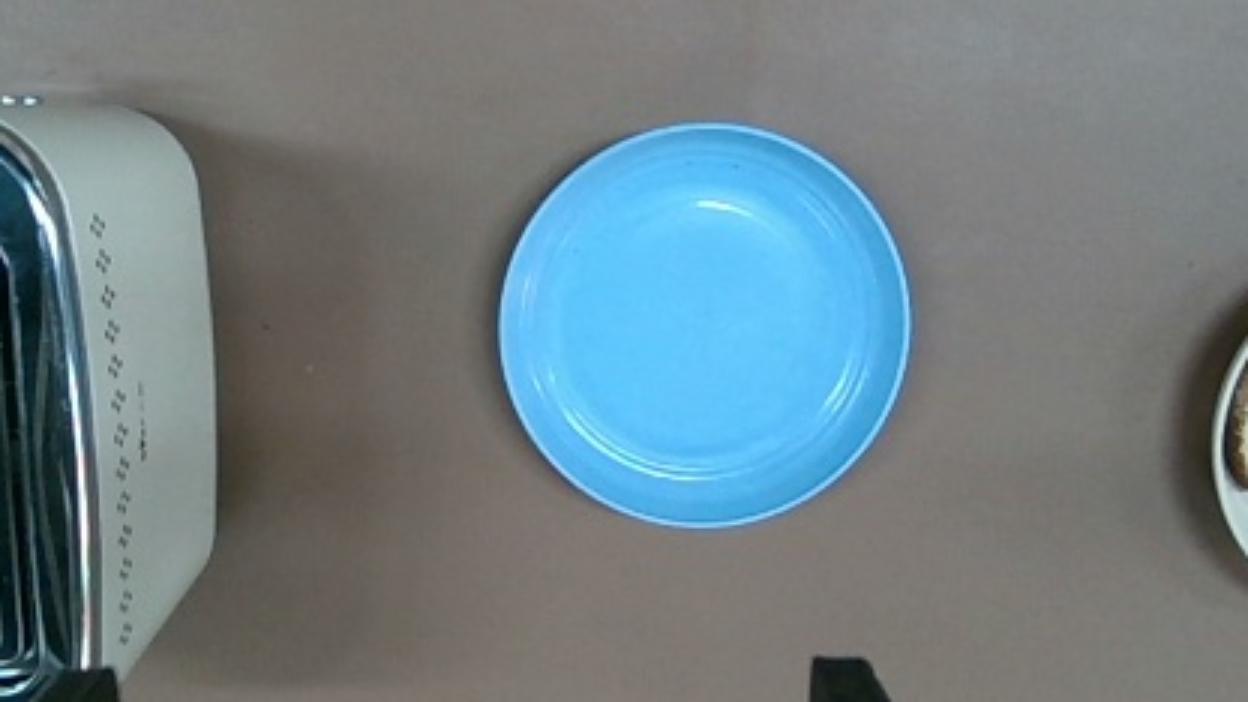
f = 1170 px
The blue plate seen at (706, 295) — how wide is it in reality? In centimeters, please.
19.8

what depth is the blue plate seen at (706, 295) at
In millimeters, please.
574

